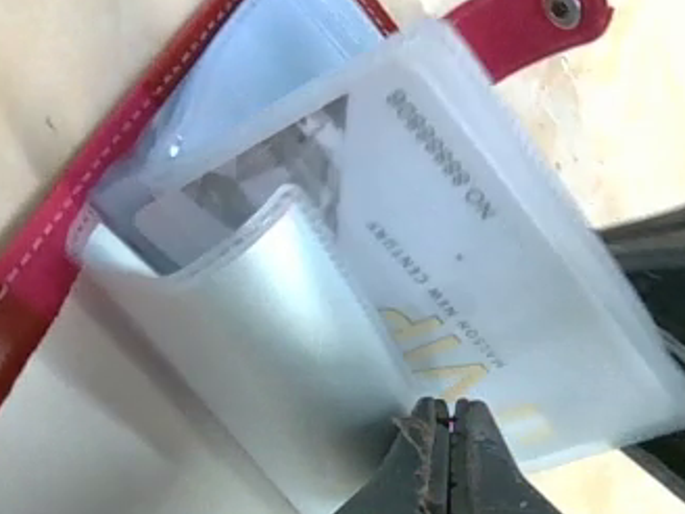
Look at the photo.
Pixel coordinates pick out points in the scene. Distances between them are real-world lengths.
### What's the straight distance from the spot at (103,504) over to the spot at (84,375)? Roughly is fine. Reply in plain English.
2 cm or so.

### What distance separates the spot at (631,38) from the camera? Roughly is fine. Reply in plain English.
About 29 cm from the camera.

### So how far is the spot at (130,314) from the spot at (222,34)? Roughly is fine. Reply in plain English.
Roughly 6 cm in a straight line.

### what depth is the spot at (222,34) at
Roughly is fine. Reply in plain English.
Maybe 17 cm.

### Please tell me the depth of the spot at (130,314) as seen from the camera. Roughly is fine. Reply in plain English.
Roughly 15 cm.

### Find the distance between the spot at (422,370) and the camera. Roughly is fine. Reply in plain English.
Somewhere near 15 cm.

